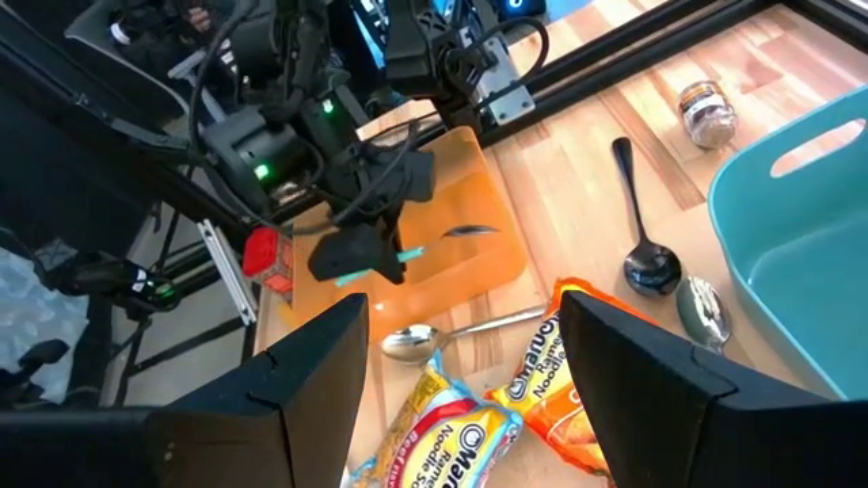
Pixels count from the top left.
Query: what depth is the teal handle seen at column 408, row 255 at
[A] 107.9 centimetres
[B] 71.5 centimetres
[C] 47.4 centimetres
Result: C
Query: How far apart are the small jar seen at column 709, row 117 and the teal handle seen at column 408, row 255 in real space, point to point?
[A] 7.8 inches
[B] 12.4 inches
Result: B
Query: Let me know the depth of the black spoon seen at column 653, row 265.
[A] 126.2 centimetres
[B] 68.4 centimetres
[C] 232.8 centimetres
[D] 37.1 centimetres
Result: D
